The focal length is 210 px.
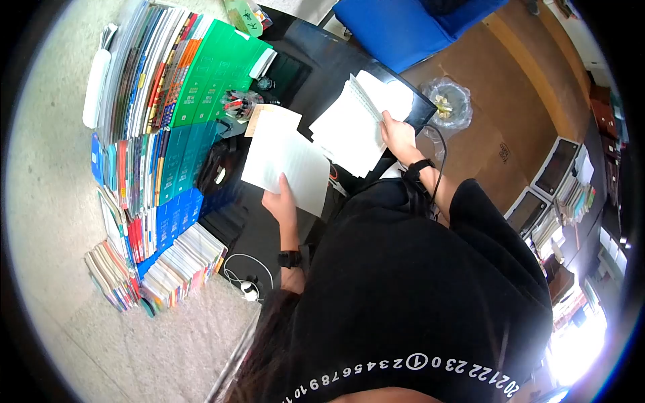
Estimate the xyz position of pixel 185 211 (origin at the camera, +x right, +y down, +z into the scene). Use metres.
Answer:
(-0.598, 0.074, 0.777)

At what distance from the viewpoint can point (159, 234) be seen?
64.1cm

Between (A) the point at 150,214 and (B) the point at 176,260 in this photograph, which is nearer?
(A) the point at 150,214

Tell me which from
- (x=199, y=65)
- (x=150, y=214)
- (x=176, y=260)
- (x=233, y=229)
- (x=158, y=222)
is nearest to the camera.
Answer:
(x=199, y=65)

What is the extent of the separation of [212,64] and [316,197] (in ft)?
1.541

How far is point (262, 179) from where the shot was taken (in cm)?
42.1

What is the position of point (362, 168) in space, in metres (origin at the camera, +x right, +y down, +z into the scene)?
(0.140, -0.085, 0.658)

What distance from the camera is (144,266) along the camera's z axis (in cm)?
62.2

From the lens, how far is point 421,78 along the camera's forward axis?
1.009 metres

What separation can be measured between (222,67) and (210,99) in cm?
10.3

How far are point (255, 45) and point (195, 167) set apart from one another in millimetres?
477

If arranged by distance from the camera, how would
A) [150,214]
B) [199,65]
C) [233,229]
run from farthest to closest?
[233,229]
[150,214]
[199,65]

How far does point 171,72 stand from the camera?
1.013ft

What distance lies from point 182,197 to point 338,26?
1.296m

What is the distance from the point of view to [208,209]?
1039mm

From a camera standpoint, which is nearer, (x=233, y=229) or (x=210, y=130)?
(x=210, y=130)

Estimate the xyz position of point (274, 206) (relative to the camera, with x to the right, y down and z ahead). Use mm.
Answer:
(-100, 25, 452)

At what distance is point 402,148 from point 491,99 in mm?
1257

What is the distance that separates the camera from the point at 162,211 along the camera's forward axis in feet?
1.928

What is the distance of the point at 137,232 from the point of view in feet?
1.640

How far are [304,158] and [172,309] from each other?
1047mm

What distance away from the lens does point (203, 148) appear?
0.642m

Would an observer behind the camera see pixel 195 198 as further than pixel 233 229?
No
